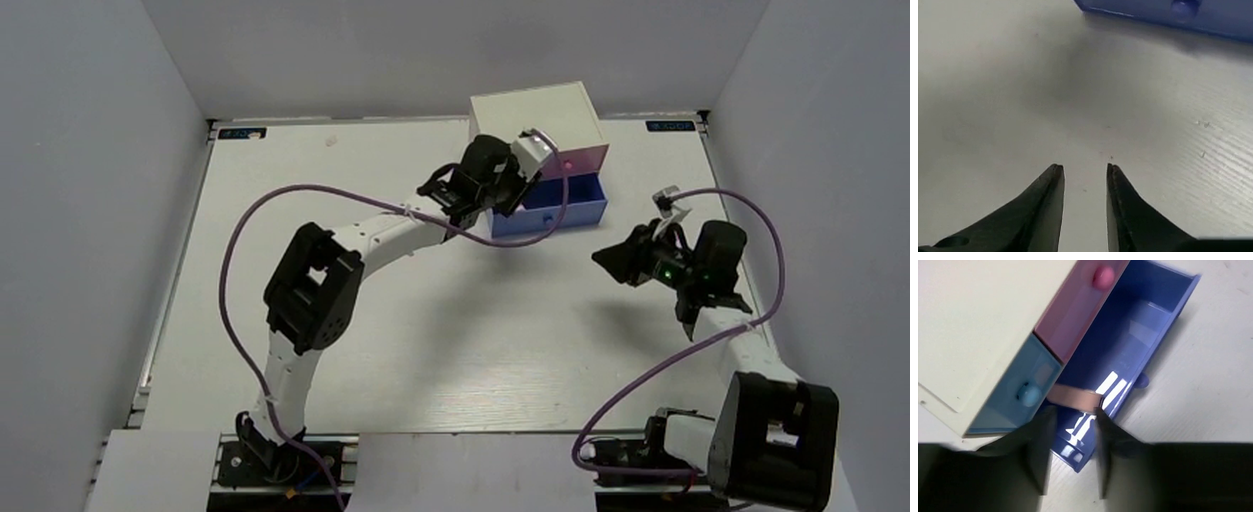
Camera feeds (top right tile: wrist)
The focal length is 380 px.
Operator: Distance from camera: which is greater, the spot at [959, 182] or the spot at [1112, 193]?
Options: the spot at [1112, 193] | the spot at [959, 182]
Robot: the spot at [959, 182]
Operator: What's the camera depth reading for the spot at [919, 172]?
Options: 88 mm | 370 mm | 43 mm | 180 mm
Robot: 370 mm
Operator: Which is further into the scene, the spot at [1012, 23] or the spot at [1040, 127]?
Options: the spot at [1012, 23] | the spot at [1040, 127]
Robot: the spot at [1012, 23]
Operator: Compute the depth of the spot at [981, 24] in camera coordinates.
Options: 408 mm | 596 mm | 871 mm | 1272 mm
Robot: 408 mm
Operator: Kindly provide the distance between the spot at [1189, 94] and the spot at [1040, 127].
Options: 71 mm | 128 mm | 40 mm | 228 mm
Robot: 128 mm
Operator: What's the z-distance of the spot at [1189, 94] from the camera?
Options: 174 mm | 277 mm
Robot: 277 mm
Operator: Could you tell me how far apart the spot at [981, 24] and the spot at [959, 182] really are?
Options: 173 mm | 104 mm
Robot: 173 mm
